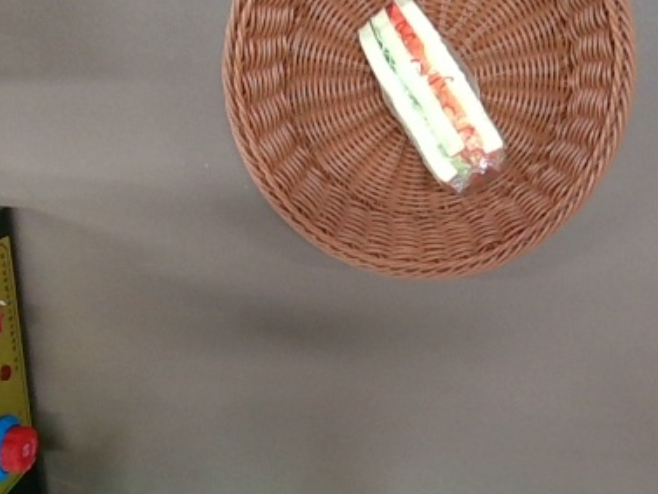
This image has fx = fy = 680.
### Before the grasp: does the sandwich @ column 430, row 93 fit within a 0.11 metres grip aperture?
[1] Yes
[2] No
[1]

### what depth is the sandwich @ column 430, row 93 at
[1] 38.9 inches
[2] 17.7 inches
[2]

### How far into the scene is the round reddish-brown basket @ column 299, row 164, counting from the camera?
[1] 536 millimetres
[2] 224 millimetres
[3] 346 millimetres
[1]

